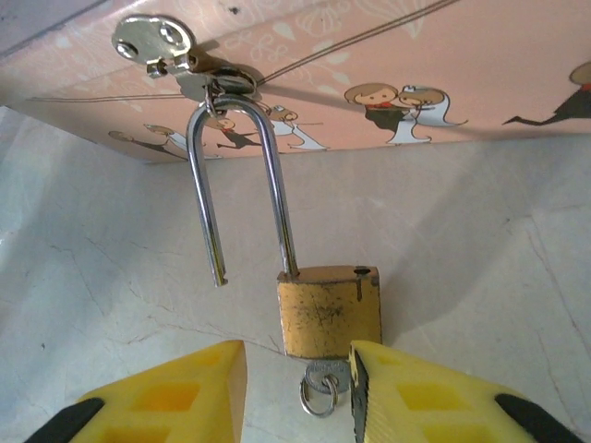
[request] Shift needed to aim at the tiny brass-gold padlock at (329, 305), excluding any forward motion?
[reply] right by 0.4 inches, up by 0.2 inches
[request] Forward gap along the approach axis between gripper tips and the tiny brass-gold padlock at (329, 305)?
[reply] 0.6 inches
